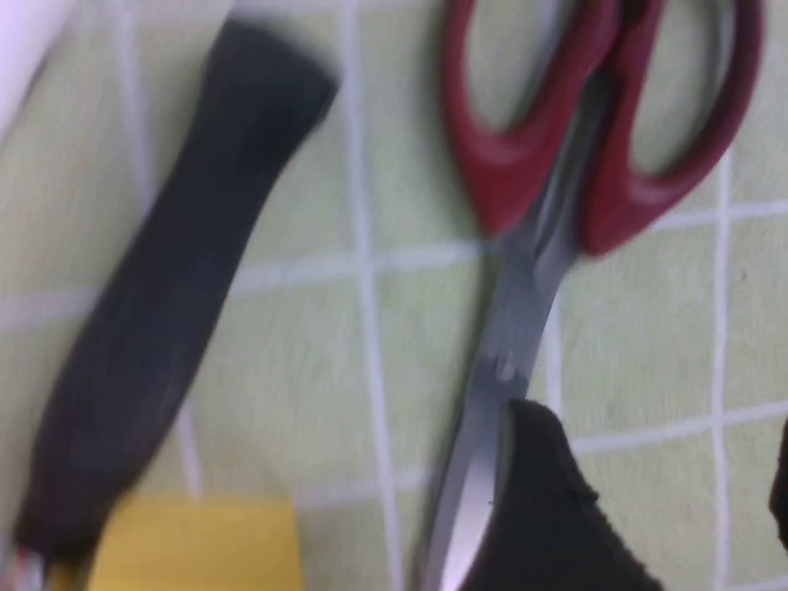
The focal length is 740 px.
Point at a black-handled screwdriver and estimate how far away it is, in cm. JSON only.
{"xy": [174, 320], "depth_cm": 14.1}
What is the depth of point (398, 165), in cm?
14.9
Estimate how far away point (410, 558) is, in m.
0.170
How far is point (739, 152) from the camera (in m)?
0.162
